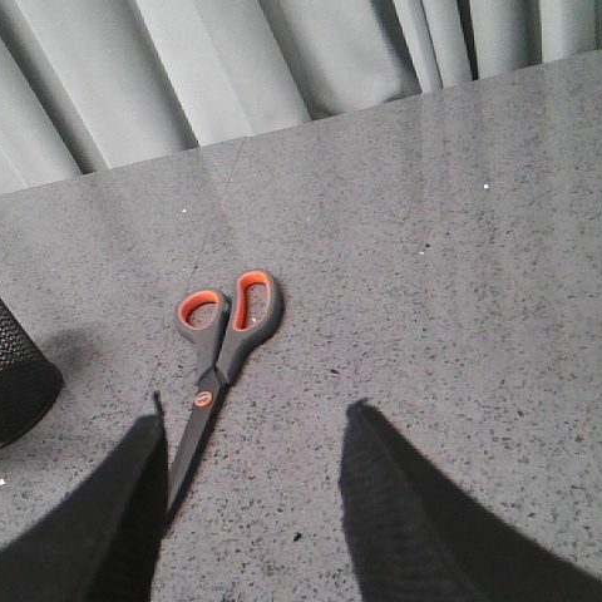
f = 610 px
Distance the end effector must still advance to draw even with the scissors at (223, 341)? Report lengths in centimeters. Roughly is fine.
Along the gripper's pointing direction, the scissors at (223, 341) lies ahead of the fingertips by 26 centimeters.

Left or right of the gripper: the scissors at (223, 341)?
From the hand's current position, the scissors at (223, 341) is to the left.

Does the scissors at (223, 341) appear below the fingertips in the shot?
No.

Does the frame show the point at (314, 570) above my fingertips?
No.

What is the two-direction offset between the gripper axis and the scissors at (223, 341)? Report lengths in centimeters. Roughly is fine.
The sideways and vertical offset from the gripper's axis to the scissors at (223, 341) is 2 centimeters left and 10 centimeters down.

